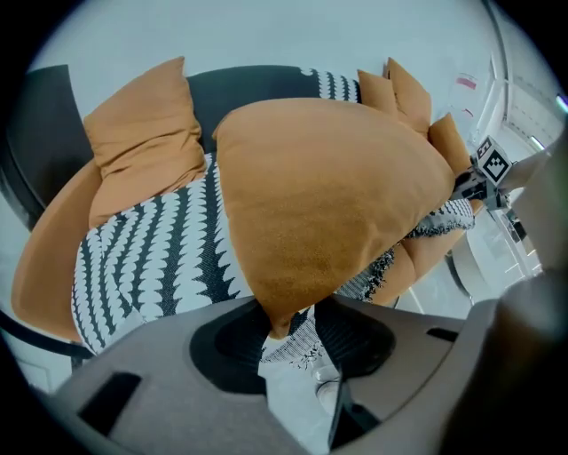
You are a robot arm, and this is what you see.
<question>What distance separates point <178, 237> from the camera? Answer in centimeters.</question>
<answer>17 cm.</answer>
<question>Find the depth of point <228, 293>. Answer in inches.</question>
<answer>5 in.</answer>
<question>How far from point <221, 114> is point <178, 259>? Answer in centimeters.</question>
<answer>44 cm.</answer>
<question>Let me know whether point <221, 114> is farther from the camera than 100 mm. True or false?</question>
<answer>True.</answer>
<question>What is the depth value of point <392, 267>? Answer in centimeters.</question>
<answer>17 cm.</answer>
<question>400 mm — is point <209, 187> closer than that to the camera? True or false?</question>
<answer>True.</answer>
